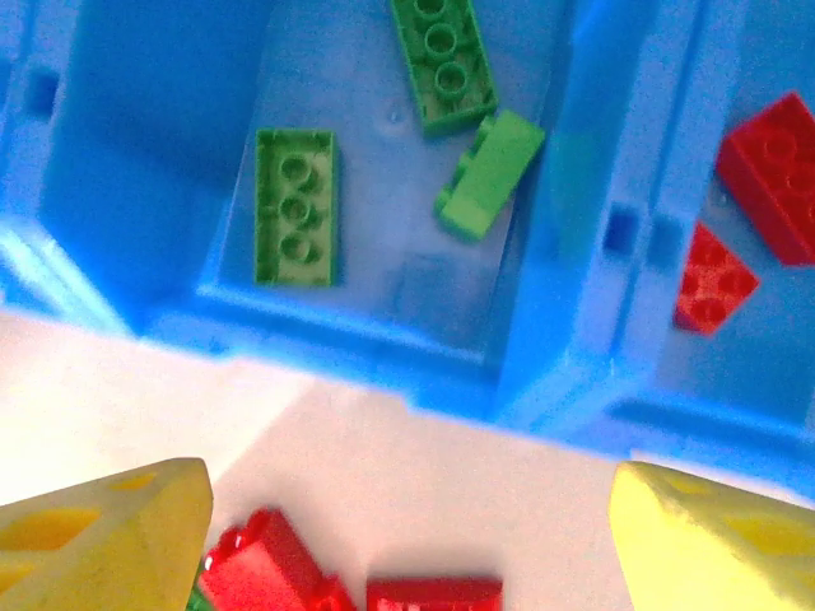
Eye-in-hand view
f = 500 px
Which half of the photo could you skip when looking for the red lego at (765, 164), right or left? Answer: left
Suppose the image were accidentally flipped horizontally. Would the red lego at (765, 164) then show up to the left or right of the green lego brick at (451, 79)? Answer: left
Is the translucent blue three-compartment plastic tray at (532, 330)'s pixel x-coordinate greater than half the image width? Answer: yes
